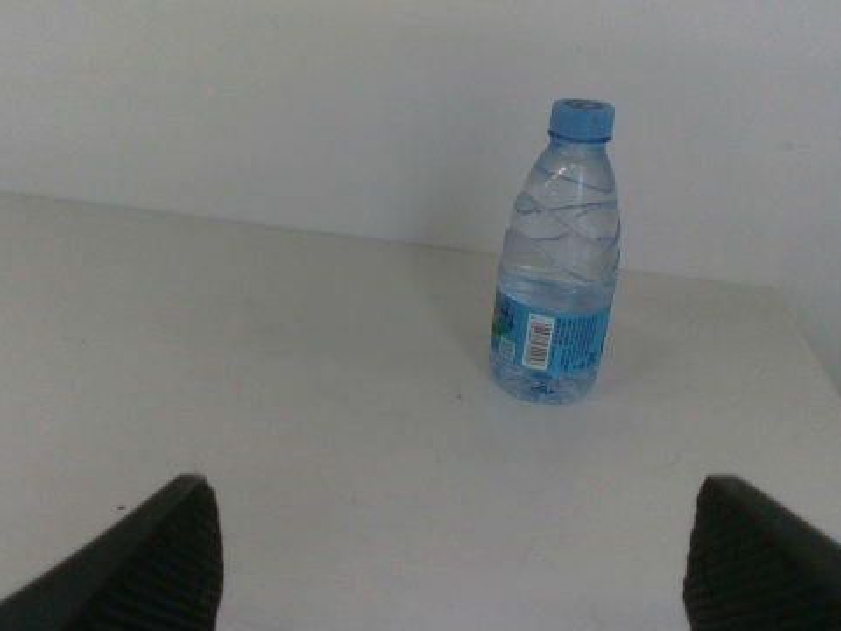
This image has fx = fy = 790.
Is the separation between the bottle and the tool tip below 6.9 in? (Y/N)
N
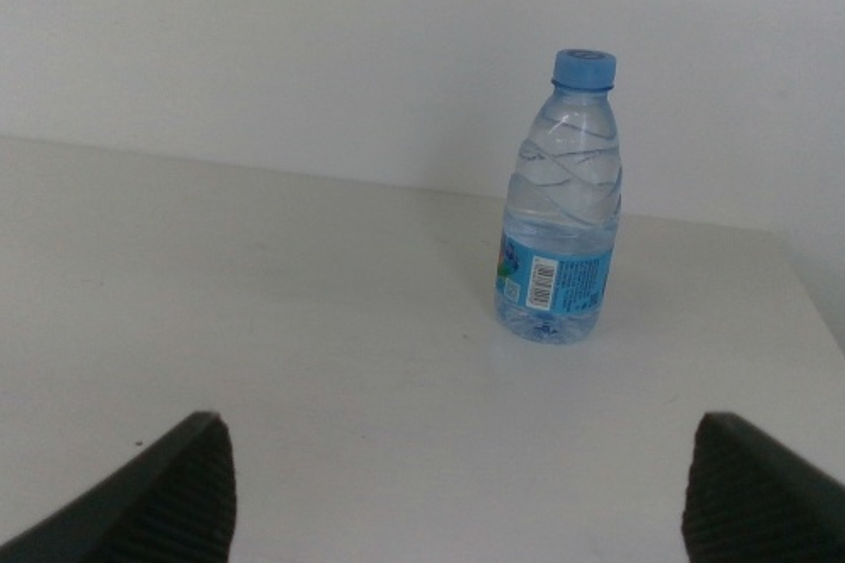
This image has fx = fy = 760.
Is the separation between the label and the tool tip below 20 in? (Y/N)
Y
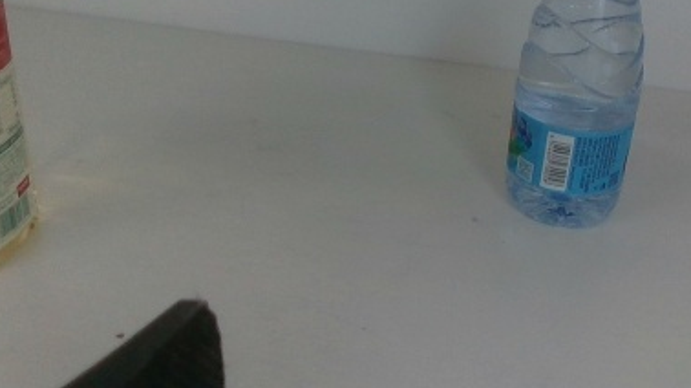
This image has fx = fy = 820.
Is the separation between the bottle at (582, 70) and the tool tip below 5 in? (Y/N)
N
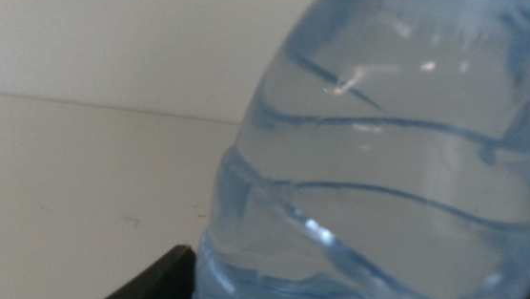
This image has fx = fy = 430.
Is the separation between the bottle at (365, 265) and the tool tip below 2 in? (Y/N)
N
